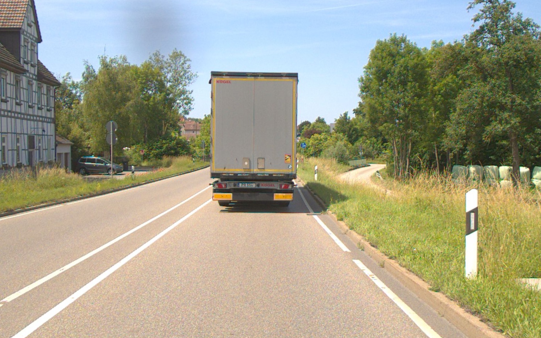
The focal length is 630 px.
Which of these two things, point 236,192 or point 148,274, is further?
point 236,192

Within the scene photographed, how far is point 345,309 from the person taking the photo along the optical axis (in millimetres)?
6550

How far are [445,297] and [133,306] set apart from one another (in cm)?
330

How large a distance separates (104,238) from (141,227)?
1877 mm

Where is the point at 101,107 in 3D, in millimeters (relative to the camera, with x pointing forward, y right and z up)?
(71144, -19119, 6596)

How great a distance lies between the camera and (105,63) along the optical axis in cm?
7260

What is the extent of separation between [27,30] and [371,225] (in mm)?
43650

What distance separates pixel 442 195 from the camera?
14.9 meters

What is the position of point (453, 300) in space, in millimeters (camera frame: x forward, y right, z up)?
(6477, 1884, -1286)

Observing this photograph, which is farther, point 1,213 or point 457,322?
point 1,213

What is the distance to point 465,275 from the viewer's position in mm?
7019

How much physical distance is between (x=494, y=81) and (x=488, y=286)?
40590 mm

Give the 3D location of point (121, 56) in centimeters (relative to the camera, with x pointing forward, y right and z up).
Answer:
(7753, -1842, 1330)

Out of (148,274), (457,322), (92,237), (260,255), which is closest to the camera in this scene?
(457,322)

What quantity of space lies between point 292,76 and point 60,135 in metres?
51.3

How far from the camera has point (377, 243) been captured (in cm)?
1068

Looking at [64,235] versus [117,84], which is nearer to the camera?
[64,235]

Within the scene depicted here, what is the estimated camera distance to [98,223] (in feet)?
49.5

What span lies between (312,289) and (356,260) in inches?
90.0

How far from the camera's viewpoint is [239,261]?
31.6ft

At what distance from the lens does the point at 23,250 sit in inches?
415

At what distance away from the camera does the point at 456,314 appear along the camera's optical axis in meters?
6.24

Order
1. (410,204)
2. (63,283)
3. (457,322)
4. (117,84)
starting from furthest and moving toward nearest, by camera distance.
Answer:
(117,84) > (410,204) > (63,283) > (457,322)
